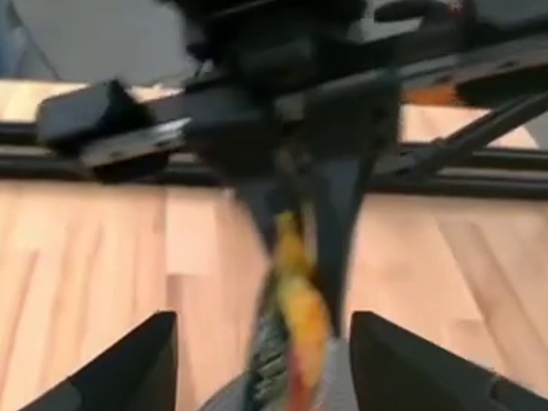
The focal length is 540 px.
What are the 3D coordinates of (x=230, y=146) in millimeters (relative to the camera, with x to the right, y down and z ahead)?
(-15, -19, 179)

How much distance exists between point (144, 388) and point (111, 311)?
1.217ft

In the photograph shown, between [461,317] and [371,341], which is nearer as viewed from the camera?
[371,341]

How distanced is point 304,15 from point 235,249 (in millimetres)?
335

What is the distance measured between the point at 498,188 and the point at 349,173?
1.624ft

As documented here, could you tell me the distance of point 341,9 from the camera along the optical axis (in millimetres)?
182

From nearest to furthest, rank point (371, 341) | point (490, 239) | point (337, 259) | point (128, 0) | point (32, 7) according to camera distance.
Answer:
point (371, 341), point (337, 259), point (490, 239), point (32, 7), point (128, 0)

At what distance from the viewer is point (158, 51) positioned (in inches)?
96.40

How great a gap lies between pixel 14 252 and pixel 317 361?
0.376m

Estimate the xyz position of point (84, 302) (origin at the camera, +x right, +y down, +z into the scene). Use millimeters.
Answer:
(-153, 78, 422)

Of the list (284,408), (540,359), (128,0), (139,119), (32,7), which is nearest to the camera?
(284,408)

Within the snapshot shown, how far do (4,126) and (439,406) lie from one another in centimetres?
56.8

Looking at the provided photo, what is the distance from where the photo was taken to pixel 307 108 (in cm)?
17.5

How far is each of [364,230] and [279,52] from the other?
1.278ft

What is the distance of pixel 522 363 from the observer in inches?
18.00

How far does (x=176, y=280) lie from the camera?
45.6 cm

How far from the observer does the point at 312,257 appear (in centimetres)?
17.2

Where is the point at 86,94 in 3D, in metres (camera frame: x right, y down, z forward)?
(-0.066, -0.039, 0.188)

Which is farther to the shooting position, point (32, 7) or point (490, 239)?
point (32, 7)

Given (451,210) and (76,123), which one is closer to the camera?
(76,123)

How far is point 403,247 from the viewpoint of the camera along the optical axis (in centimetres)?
53.8

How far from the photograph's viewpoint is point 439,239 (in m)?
0.558

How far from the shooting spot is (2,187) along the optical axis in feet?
1.646
